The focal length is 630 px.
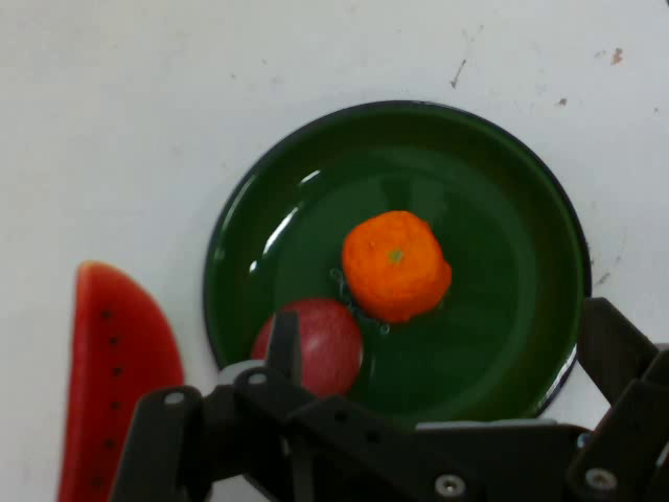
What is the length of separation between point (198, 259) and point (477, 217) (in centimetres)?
18.5

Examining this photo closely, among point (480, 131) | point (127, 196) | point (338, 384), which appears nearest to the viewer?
point (338, 384)

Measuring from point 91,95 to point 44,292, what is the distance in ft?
0.509

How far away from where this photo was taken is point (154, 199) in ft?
1.466

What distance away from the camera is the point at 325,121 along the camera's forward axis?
407mm

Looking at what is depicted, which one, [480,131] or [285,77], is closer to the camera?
[480,131]

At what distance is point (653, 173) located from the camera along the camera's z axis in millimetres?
388

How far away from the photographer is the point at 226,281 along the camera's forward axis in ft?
1.280

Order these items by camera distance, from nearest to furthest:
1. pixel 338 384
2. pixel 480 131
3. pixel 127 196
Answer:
1. pixel 338 384
2. pixel 480 131
3. pixel 127 196

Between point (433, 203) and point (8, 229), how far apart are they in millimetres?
305

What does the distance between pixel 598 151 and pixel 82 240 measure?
350 mm

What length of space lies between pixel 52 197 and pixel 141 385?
184mm

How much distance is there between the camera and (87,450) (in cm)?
32.2

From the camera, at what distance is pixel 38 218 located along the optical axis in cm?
46.0

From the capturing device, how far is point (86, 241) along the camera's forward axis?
1.465 feet

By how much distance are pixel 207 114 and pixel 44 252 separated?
0.151 metres

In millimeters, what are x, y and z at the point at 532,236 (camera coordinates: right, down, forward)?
(117, -8, 377)

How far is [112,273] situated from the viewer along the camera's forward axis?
36.2 centimetres

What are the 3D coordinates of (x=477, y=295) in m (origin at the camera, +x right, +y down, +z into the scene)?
(0.085, 0.027, 0.379)

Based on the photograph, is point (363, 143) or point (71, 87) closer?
point (363, 143)

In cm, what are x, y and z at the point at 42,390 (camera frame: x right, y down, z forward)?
(-19.1, 9.2, 41.6)

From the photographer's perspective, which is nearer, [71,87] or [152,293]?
[152,293]

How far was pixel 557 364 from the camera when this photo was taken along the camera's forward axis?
1.100ft
